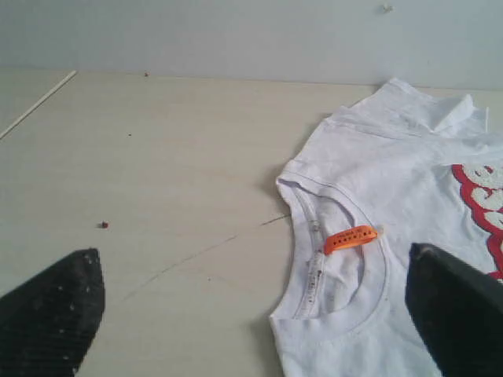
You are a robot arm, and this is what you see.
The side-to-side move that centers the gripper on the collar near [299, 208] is 4.9 centimeters right.
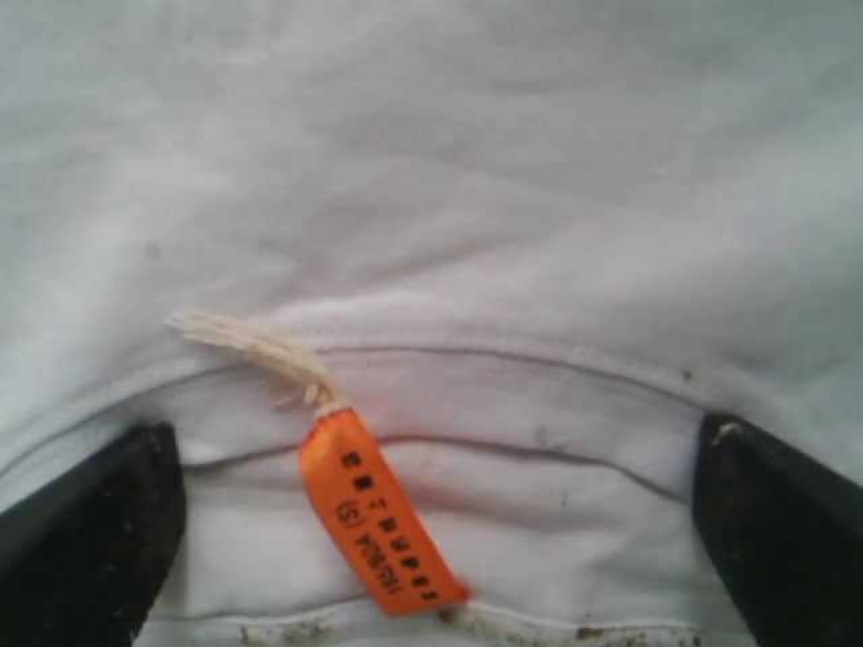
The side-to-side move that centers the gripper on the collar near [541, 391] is 1.8 centimeters right.
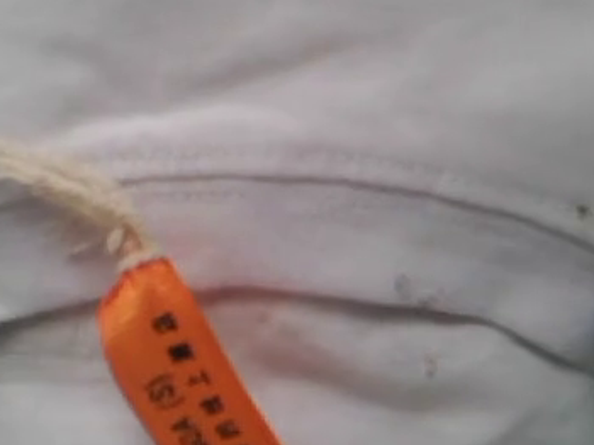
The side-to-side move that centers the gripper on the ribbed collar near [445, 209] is 2.3 centimeters right.
